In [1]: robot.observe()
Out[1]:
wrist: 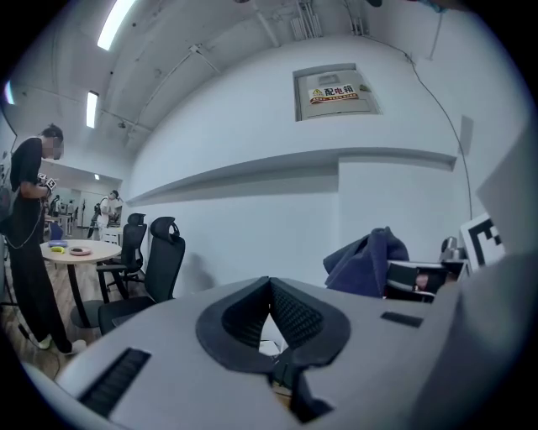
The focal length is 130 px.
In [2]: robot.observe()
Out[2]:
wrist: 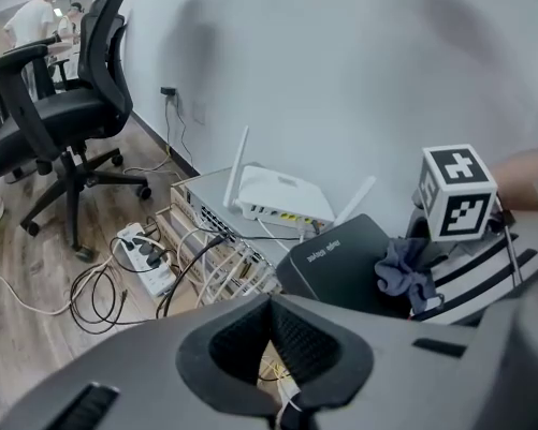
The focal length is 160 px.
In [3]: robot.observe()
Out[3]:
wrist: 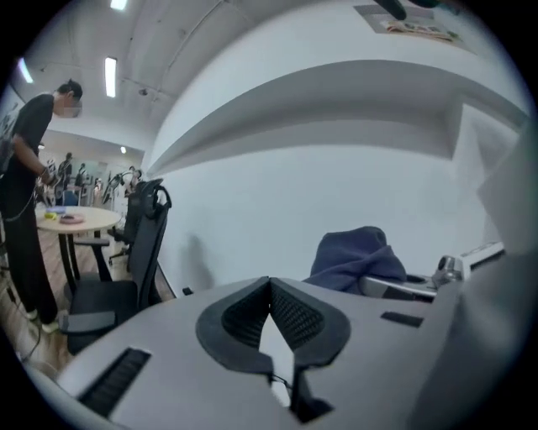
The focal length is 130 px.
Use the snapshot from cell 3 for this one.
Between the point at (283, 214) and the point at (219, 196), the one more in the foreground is the point at (283, 214).
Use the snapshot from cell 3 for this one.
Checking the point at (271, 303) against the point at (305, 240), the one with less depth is the point at (271, 303).
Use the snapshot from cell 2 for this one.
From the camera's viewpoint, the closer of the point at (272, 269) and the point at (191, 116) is the point at (272, 269).
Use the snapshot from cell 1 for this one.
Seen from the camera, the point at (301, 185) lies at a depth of 68.9 centimetres.
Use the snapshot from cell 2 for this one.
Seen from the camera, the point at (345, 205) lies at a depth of 39.3 centimetres.
